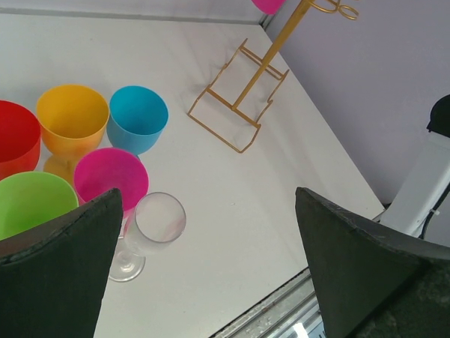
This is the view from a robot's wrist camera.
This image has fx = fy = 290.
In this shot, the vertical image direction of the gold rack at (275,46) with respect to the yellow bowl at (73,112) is up.
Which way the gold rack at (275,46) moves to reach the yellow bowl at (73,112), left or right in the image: left.
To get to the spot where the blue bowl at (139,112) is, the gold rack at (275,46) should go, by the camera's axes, 22.5 centimetres left, 13.3 centimetres down and 7.9 centimetres back.
